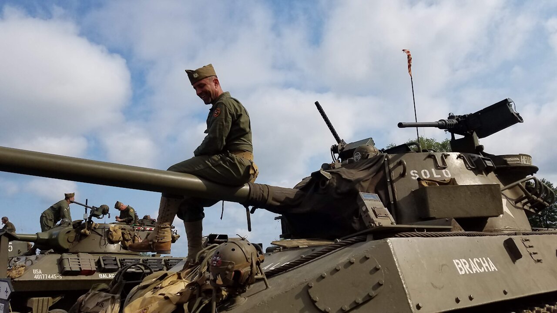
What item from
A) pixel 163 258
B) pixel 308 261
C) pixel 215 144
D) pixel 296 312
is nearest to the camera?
pixel 296 312

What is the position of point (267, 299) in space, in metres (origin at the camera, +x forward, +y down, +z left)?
(3.62, 1.04, 0.08)

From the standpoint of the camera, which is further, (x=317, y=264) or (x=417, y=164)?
(x=417, y=164)

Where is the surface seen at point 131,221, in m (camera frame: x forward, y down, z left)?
(15.33, 1.99, 4.50)

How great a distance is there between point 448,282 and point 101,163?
3.11m

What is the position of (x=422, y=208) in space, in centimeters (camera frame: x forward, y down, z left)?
(532, 55, -153)

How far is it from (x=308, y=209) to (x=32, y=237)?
10762 mm

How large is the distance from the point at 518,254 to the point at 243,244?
276cm

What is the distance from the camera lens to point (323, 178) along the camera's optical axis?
5.58 m

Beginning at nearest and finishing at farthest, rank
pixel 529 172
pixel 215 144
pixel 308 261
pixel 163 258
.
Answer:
pixel 308 261
pixel 215 144
pixel 529 172
pixel 163 258

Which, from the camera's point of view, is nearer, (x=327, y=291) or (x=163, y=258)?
(x=327, y=291)

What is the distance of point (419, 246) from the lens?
4.04 metres

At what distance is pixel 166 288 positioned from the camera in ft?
13.6

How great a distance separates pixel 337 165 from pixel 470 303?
10.6 ft

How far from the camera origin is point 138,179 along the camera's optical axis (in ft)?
15.2

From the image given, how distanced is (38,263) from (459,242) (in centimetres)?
1089

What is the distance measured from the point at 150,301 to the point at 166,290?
0.26 metres

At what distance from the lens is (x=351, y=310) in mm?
3514

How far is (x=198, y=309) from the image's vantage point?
3.67 meters

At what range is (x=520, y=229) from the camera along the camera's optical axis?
19.5ft

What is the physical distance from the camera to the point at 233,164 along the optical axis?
5.05 metres

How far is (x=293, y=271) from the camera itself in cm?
420

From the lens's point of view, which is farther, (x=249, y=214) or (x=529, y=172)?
(x=529, y=172)
